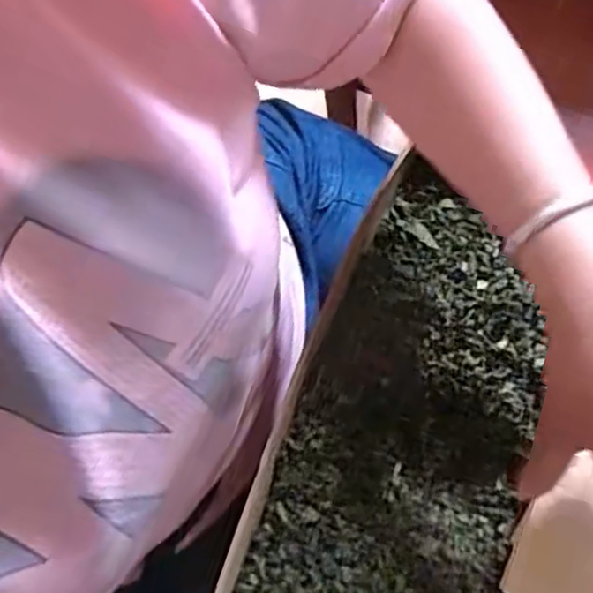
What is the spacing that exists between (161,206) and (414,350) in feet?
0.743

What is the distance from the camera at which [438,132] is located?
36.1 cm

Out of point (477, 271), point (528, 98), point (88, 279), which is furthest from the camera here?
point (477, 271)

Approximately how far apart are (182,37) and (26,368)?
12.3cm

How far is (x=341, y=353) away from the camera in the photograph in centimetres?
44.1

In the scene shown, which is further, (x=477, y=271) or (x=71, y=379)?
(x=477, y=271)

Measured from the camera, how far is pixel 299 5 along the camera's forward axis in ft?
0.907

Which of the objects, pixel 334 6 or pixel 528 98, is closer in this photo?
pixel 334 6

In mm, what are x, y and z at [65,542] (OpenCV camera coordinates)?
(-87, 93, 304)

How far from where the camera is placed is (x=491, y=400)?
44.0 cm

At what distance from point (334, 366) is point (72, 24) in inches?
10.79

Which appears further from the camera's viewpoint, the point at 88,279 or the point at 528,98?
the point at 528,98

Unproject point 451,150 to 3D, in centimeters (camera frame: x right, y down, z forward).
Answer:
(8.6, -8.1, 36.1)

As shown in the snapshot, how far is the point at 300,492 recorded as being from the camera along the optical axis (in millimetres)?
445

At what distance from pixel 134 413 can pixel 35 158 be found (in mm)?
124

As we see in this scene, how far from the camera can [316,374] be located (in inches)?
17.22

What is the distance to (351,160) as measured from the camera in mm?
624

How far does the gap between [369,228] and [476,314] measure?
3.53 inches

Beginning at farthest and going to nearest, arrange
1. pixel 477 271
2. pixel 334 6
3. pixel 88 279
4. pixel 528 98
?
pixel 477 271, pixel 528 98, pixel 334 6, pixel 88 279

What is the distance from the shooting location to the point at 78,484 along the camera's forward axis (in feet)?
0.955

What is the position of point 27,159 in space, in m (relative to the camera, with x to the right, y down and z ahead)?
(-0.081, -0.044, 0.224)

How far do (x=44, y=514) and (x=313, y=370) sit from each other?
0.184m

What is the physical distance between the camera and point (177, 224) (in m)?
0.280
